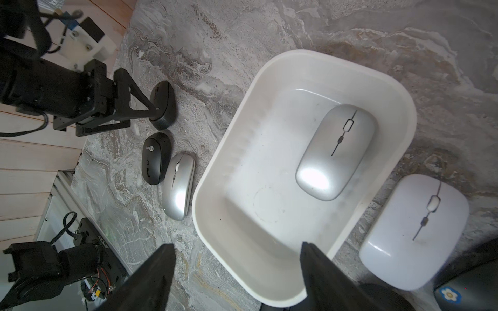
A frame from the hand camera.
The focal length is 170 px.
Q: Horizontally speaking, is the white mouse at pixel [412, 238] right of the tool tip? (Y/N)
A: Y
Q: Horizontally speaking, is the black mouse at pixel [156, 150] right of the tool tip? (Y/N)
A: N
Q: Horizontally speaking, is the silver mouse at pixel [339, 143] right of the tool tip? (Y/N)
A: Y
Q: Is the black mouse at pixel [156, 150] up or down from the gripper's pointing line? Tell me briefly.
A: It's down.
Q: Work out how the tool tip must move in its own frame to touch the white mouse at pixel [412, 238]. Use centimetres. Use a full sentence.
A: You'd move 16.7 cm to the right, 5.6 cm down and 5.5 cm forward.
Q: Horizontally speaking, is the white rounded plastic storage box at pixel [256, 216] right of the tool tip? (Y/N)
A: Y
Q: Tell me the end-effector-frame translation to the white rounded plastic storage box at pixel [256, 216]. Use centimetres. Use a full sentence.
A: It's 2.5 cm to the right, 10.5 cm down and 12.9 cm forward.
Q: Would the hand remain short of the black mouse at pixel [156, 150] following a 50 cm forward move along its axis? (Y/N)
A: N
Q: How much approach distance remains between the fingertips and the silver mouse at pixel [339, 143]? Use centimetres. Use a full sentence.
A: Looking down the gripper's axis, the fingertips are behind the silver mouse at pixel [339, 143] by 12.6 cm.
